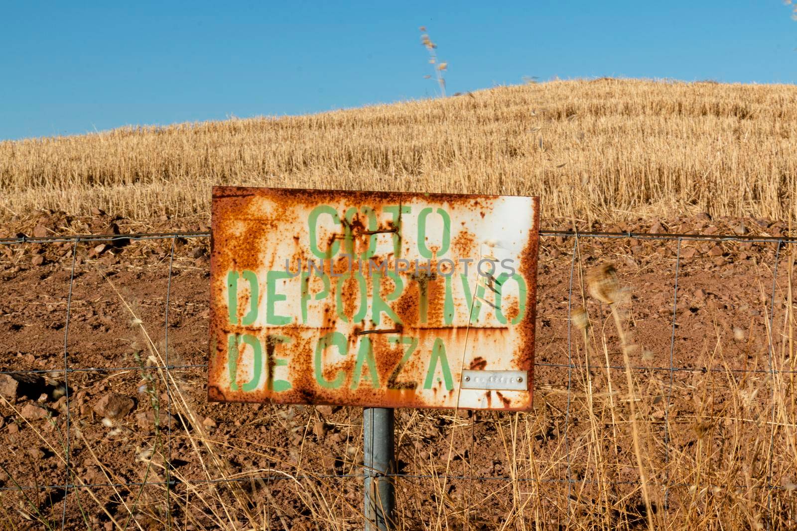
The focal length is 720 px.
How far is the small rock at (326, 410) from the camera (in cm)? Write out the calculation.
Edges: (315, 408), (338, 409)
Real size: about 11.6 cm
Size in the image = sqrt((338 - 315)^2 + (409 - 408)^2) = 23 px
Distance = focal length * real size / size in the image = 720 * 11.6 / 23 = 363.1 cm
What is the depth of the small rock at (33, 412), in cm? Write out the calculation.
Edges: (21, 409), (49, 415)
Real size: about 13.9 cm
Size in the image = sqrt((49 - 21)^2 + (415 - 409)^2) = 29 px
Distance = focal length * real size / size in the image = 720 * 13.9 / 29 = 345.1 cm
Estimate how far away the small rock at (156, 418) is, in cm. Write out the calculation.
Edges: (136, 421), (176, 419)
Real size: about 19.0 cm
Size in the image = sqrt((176 - 136)^2 + (421 - 419)^2) = 40 px
Distance = focal length * real size / size in the image = 720 * 19.0 / 40 = 342.0 cm
